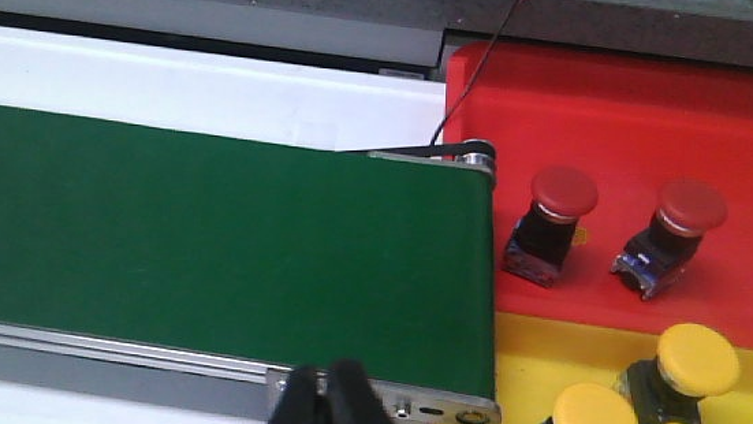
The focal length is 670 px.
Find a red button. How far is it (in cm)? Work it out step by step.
Pixel: (565, 190)
Opposite edges: (534, 176), (594, 206)
Apparent span = sqrt((594 - 534)^2 + (206 - 176)^2) = 67 px
Real span ≈ 3.7 cm
Depth = focal length * real span / apparent span = 670 * 3.7 / 67 = 37.0 cm
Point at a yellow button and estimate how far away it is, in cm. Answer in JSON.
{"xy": [595, 420], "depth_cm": 30.1}
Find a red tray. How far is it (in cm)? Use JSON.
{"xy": [641, 122], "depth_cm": 53.7}
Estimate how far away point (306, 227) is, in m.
0.38
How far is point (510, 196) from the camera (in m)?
0.48
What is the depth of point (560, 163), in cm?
50.7
